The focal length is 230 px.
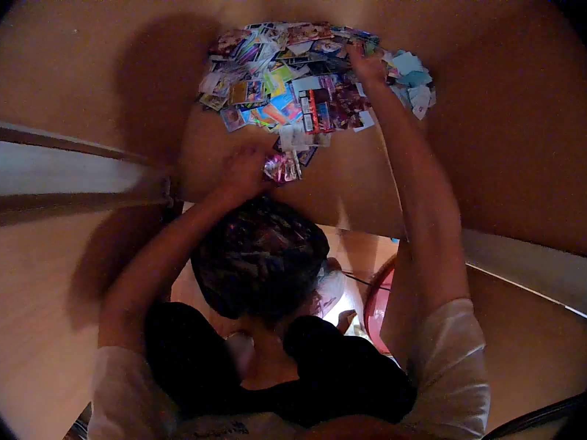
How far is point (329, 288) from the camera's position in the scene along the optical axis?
585 mm

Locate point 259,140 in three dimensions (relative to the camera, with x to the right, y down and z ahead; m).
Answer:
(-0.071, -0.168, 0.454)

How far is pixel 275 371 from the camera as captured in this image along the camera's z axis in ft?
1.577

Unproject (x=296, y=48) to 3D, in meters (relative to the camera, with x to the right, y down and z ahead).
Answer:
(0.012, -0.387, 0.402)

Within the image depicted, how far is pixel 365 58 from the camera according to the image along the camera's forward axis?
0.360 meters

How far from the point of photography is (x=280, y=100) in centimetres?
44.8

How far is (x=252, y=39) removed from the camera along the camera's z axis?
0.406 meters

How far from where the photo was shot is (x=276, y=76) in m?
0.432

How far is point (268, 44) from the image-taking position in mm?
406

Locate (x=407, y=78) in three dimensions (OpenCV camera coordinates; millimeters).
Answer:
(300, -365, 448)

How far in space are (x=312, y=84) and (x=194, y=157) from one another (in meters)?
0.303

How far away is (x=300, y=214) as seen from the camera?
492 mm

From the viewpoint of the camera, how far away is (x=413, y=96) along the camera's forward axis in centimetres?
46.0

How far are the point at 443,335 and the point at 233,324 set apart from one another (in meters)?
0.606
